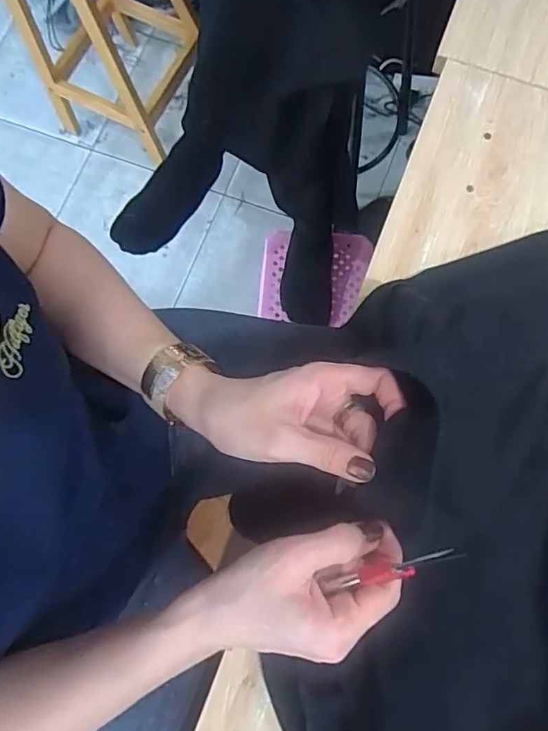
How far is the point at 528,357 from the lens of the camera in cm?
44.4

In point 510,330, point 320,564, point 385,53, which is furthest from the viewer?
point 385,53

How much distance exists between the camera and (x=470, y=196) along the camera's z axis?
1.712 ft

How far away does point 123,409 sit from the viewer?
398 millimetres

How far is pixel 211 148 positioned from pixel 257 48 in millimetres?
176

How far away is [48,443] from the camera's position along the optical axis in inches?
11.60

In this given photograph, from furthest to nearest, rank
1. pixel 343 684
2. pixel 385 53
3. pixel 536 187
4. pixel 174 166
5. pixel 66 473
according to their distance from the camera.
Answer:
pixel 385 53 > pixel 174 166 > pixel 536 187 > pixel 343 684 > pixel 66 473

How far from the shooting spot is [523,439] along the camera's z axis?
1.309 feet

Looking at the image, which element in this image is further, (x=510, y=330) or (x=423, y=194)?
(x=423, y=194)

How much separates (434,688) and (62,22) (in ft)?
5.54

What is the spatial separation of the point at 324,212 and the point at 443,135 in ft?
1.11

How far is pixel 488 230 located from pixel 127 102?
0.99 meters

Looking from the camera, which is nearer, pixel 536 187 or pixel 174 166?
pixel 536 187

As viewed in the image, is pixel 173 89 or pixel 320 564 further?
pixel 173 89

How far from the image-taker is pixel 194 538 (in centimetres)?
56.3

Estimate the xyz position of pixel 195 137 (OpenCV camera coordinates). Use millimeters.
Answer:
(-113, -339, 776)

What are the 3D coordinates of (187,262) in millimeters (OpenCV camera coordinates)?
(-222, -276, 1394)

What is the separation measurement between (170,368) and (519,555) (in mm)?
281

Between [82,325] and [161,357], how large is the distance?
5.7cm

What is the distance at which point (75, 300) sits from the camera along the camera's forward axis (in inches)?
13.80

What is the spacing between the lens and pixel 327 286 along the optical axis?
1.04 meters

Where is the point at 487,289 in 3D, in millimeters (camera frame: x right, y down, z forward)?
(212, -76, 486)

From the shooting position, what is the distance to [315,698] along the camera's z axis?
41.6 cm
